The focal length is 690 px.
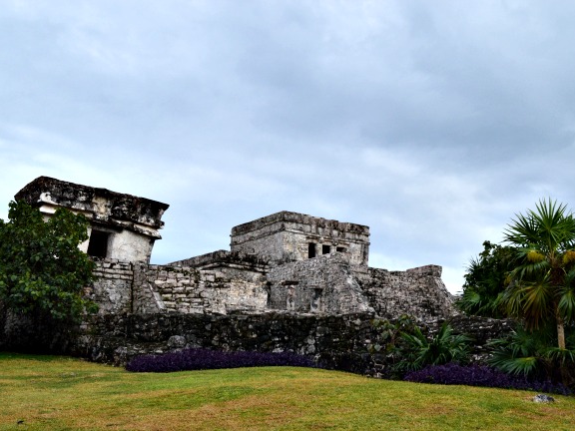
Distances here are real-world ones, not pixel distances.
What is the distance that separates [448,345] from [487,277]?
37.1 ft

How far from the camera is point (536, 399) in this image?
28.4ft

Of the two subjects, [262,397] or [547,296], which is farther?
[547,296]

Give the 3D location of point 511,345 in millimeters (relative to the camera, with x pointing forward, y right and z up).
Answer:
(10707, 3473, -2019)

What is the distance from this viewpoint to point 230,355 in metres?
12.9

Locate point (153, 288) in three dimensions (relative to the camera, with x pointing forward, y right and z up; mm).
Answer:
(18724, -3627, -1983)

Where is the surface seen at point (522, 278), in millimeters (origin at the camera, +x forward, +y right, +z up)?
(10674, 3632, -980)

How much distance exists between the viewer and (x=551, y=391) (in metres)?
9.68

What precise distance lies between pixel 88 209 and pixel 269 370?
11060 mm

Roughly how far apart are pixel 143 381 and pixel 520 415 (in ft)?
19.3

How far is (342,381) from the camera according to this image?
10.0 metres

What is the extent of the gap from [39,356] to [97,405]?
771 centimetres

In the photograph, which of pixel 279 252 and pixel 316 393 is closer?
pixel 316 393

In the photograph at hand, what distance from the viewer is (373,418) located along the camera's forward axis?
7.50 metres

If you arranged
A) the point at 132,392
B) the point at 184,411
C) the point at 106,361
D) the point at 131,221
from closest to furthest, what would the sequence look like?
the point at 184,411 → the point at 132,392 → the point at 106,361 → the point at 131,221

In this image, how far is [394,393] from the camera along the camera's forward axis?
8.87m

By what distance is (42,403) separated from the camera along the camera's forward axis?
29.4ft

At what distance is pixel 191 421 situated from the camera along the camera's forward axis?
746cm

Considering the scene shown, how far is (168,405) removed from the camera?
8.42m

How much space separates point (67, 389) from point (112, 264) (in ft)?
29.2

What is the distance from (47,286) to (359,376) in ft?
25.5

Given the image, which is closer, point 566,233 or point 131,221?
point 566,233

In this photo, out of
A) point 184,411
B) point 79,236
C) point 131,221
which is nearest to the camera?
point 184,411
